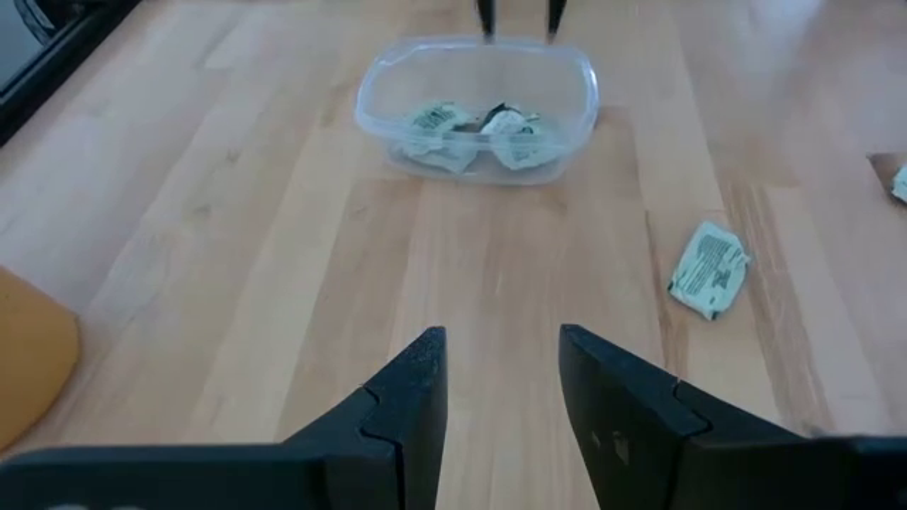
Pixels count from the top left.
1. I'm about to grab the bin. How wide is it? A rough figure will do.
Approximately 10 centimeters
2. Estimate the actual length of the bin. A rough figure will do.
Approximately 14 centimeters
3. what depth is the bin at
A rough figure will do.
Approximately 33 centimeters
